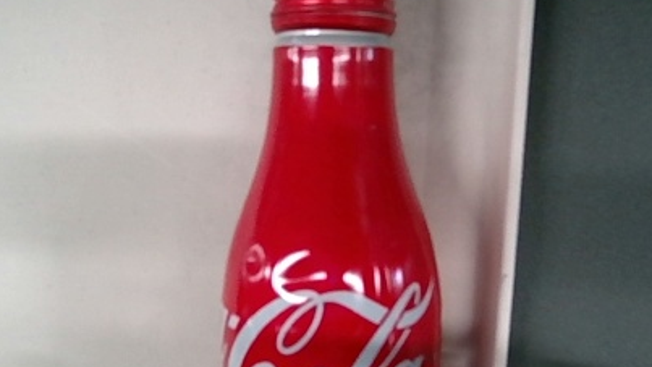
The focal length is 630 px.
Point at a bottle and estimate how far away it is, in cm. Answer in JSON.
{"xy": [335, 327], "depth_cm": 13.2}
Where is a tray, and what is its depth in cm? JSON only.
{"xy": [50, 37], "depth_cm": 19.6}
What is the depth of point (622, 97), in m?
0.166
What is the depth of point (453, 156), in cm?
17.5
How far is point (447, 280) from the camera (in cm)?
18.0
